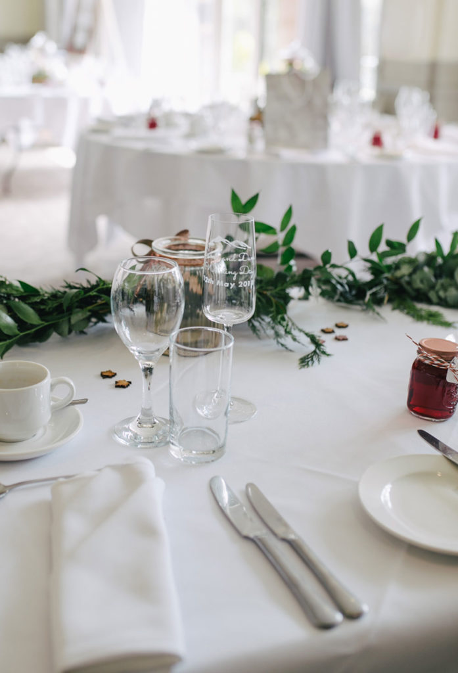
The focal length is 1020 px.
The longest visible dimension of the wine glass base near (x=142, y=433) is 2 in.
Side to side, the width of the champagne flute near (x=230, y=281) is about 2 in.
Taking its longest dimension, the champagne flute near (x=230, y=281) measures about 9 in.
In the comparison between the knife handle near (x=299, y=588) and the champagne flute near (x=230, y=281), the closer to the camera is the knife handle.
distance from the champagne flute near (x=230, y=281) to the wine glass stem near (x=146, y=395) is roughly 7 in
